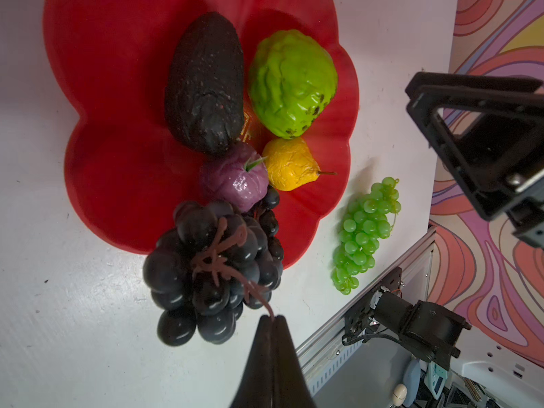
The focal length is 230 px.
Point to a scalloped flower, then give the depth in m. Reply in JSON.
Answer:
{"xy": [111, 141], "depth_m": 0.140}

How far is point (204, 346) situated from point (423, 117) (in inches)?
11.30

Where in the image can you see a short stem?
[327,173]

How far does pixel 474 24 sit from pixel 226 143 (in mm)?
626

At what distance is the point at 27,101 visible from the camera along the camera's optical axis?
13.7 centimetres

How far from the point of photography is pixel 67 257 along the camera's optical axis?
0.17m

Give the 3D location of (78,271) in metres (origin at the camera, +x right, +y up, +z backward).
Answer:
(-0.146, -0.047, -0.172)

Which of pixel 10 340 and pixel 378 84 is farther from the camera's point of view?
pixel 378 84

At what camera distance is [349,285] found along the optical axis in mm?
386

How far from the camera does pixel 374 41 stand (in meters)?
0.32

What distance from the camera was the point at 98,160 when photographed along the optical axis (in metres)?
0.13

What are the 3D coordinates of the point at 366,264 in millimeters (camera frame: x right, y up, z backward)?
(140, -83, -342)

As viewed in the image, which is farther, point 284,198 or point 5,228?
point 284,198

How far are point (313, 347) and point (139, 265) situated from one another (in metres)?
0.33

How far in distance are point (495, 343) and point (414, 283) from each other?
28.5 centimetres

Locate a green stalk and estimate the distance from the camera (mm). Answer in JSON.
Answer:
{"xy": [253, 165], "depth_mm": 179}

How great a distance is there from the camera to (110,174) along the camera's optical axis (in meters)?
0.14

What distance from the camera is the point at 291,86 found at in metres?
0.17

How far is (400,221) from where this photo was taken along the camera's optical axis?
1.622 ft

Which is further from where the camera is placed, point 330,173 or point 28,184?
point 330,173
